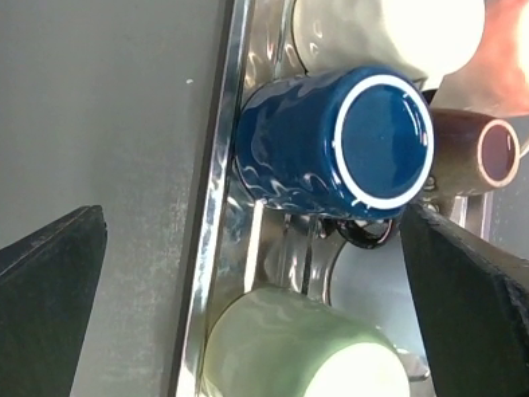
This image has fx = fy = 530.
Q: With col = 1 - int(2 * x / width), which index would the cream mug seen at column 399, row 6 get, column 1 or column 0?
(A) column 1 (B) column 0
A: B
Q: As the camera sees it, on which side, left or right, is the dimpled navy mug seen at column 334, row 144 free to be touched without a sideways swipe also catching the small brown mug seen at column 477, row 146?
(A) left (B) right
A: A
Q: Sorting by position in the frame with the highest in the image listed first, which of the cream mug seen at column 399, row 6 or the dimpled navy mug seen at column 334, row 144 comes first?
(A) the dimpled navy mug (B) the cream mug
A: B
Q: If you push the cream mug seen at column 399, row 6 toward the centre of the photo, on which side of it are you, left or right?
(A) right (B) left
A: A
